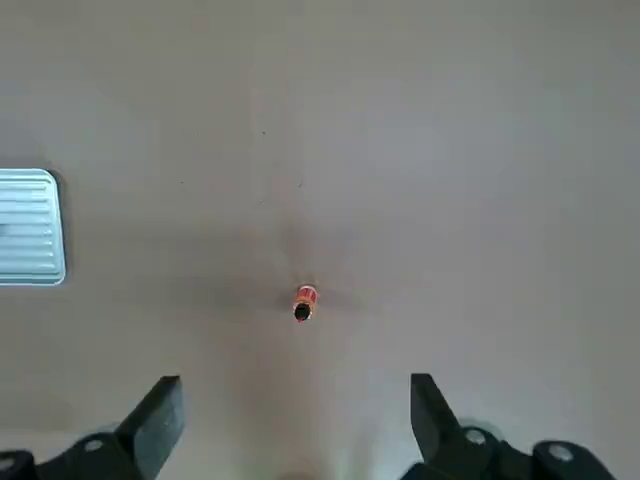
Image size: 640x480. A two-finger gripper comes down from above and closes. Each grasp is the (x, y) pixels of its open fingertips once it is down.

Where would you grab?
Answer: [[289, 300], [320, 310]]

